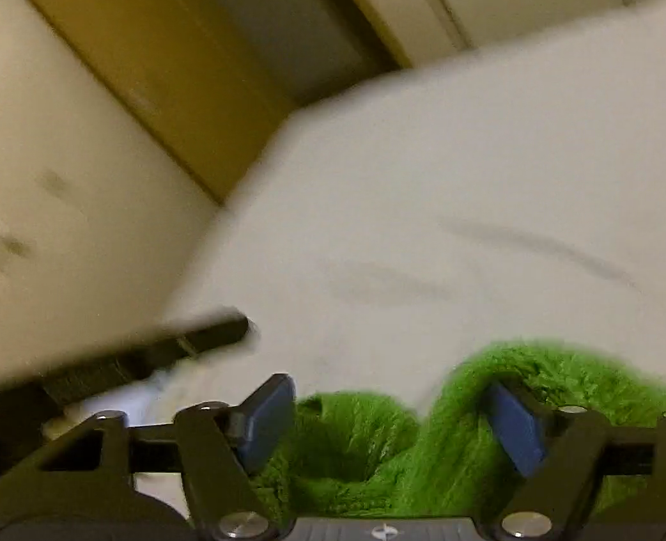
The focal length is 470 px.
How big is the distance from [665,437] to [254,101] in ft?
8.791

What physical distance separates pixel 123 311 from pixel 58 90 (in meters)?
1.054

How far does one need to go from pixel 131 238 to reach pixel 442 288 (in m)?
1.720

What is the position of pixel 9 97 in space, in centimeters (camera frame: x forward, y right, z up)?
(161.7, -142.8, 73.9)

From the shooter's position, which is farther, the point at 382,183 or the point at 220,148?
the point at 220,148

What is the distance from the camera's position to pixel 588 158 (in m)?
0.685

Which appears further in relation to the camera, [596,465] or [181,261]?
[181,261]

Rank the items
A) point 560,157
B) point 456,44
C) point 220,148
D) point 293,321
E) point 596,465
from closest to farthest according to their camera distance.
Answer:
point 596,465
point 560,157
point 293,321
point 456,44
point 220,148

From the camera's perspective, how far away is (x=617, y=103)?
0.721m

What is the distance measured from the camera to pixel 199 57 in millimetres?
2263

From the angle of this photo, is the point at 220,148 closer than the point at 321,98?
Yes

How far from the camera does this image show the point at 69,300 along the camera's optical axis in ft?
5.859

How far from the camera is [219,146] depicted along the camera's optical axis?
2311mm

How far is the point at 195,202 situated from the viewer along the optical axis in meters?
2.320

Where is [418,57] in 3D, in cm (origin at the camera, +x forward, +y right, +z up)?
(210.8, 39.2, 103.1)

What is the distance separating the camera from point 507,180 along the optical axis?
78.5cm

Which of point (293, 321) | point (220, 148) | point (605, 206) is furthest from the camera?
point (220, 148)

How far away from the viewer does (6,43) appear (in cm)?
159.3

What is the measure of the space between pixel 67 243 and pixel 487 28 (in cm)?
205.9

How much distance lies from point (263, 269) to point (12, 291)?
4.003ft

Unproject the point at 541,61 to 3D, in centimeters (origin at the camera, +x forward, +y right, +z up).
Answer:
(98.8, 49.1, 50.8)

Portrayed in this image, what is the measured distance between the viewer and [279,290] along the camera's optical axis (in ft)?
3.362

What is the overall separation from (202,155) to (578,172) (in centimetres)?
190.5
